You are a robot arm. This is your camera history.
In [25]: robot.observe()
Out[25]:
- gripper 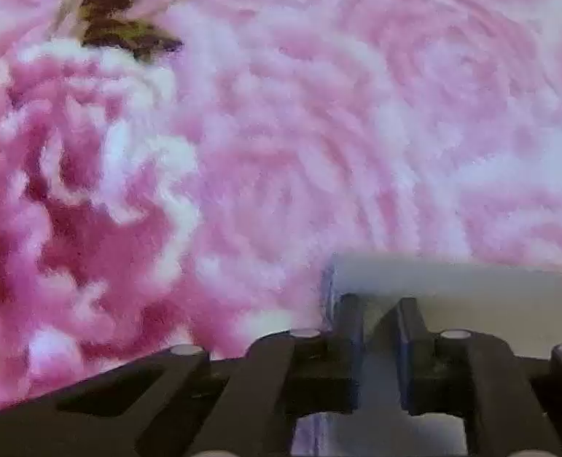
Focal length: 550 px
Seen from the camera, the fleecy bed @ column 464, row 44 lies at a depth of 22.4 centimetres.
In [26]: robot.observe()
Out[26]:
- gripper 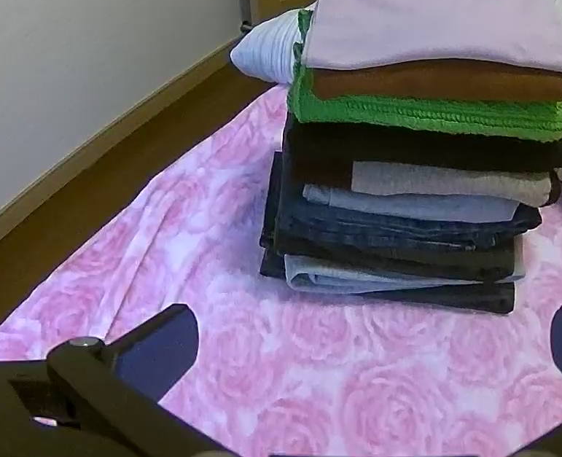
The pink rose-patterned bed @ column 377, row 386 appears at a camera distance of 57.8 centimetres.
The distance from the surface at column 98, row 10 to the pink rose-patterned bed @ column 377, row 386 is 123.3 centimetres.
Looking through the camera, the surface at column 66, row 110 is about 144.6 centimetres away.
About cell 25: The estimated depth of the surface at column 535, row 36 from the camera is 23.5 centimetres.
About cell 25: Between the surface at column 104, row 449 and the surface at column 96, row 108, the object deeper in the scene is the surface at column 96, row 108.
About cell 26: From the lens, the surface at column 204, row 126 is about 177.2 centimetres away.
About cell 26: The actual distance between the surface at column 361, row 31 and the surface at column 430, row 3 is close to 9.1 centimetres.
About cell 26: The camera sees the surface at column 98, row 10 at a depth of 134.8 centimetres.
